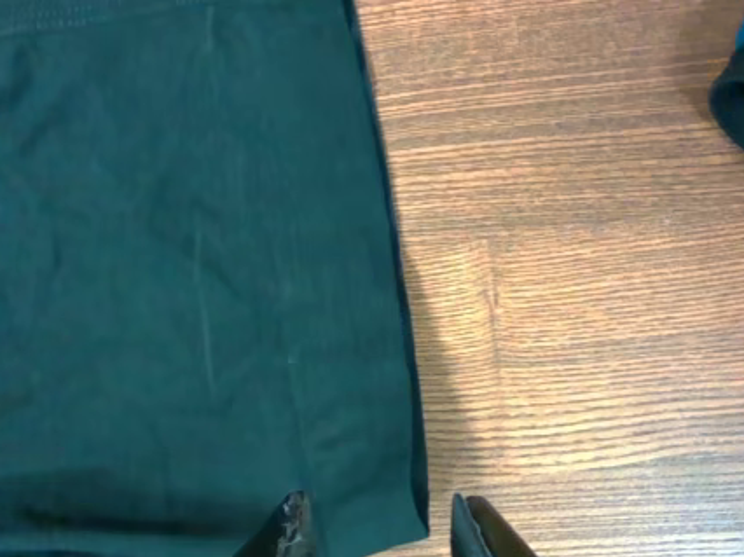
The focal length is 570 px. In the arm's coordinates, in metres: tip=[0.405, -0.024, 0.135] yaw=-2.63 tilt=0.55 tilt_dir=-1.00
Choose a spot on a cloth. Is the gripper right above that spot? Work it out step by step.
Cloth: at (130, 357)
Where the gripper would land: (410, 436)
Error right in the picture ≈ -0.122 m
Error up in the picture ≈ 0.033 m
Picture right, in the arm's axes = (cos(yaw), sin(yaw)) = (cos(-2.63), sin(-2.63)) = (-0.872, -0.490)
Picture up, in the arm's axes = (-sin(yaw), cos(yaw)) = (0.490, -0.872)
Move = error right × picture right + error up × picture up = -0.122 × (-0.872, -0.490) + 0.033 × (0.490, -0.872) = (0.123, 0.031) m
New position = tip + move = (0.405, -0.024) + (0.123, 0.031) = (0.528, 0.007) m
Distance to move = √(0.123² + 0.031²) = 0.127 m
Lined up (within 0.02 m)? 0.127 ≥ 0.02, so no
